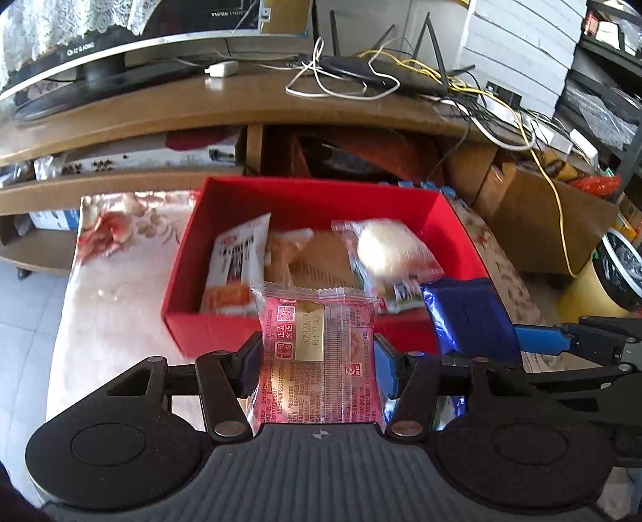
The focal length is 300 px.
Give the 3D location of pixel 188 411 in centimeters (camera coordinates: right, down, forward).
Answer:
(-10.6, 11.4, 20.6)

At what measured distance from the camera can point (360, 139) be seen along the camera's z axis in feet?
1.498

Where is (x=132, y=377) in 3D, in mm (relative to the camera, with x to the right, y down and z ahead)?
(-59, 34, 77)

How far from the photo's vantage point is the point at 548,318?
656 mm

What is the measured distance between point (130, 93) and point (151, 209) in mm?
239

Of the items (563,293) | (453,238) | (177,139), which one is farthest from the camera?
(563,293)

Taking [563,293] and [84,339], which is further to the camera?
[563,293]

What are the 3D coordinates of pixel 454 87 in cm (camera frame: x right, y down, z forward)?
(26.8, -36.4, 47.3)

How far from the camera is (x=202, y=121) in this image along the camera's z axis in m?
0.300

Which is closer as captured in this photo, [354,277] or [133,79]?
[354,277]

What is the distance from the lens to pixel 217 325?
19.6 centimetres

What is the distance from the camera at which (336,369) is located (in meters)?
0.130

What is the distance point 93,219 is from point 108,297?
0.157m

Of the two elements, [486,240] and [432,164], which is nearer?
[486,240]

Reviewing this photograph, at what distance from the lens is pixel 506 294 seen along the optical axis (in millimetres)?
335

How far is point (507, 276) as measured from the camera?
1.167 ft

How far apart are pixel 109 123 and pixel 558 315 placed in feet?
3.580

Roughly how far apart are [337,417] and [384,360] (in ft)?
0.109

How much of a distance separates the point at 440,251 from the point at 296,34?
17.25 inches

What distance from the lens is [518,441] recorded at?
4.7cm

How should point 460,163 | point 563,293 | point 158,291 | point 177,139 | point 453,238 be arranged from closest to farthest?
point 158,291 < point 453,238 < point 177,139 < point 460,163 < point 563,293

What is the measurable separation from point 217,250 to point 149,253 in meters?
0.092

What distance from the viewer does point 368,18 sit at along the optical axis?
52.4 cm
